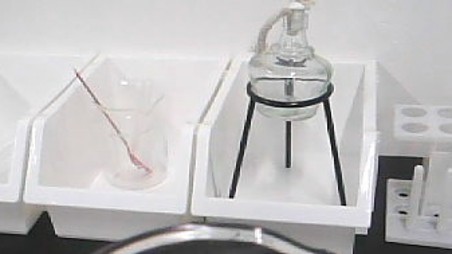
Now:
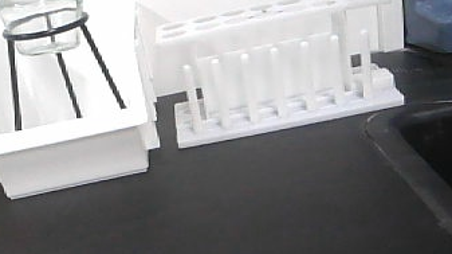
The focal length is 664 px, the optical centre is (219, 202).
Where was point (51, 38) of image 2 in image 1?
[292, 109]
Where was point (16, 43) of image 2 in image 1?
[258, 104]
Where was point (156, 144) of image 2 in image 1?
[364, 231]
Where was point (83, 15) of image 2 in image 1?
[329, 88]
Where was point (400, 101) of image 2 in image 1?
out of view
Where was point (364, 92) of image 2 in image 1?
out of view
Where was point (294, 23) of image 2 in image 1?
out of view
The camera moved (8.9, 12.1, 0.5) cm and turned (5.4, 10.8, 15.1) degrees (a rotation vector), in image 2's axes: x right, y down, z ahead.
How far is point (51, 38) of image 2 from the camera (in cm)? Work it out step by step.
In image 1: (292, 109)
Lens distortion: small
With the camera's turn undone = (292, 109) rotated by (-5.4, -10.8, -15.1) degrees = (149, 172)
Shift in y = 172 − 38 = 134 px
Pixels from centre = 172 − 202 = -30 px
Depth = (focal length × move down − pixels from centre × move ahead) / shift = (664 × 12.1 − (-30) × 0.5) / 134 = (8034.4 − (-15)) / 134 = 8049.4 / 134 = 60.1 cm
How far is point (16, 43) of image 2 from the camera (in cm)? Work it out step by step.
In image 1: (258, 104)
Lens distortion: small
With the camera's turn undone = (258, 104) rotated by (-5.4, -10.8, -15.1) degrees = (115, 176)
Shift in y = 176 − 43 = 133 px
Pixels from centre = 176 − 202 = -26 px
Depth = (focal length × move down − pixels from centre × move ahead) / shift = (664 × 12.1 − (-26) × 0.5) / 133 = (8034.4 − (-13)) / 133 = 8047.4 / 133 = 60.5 cm
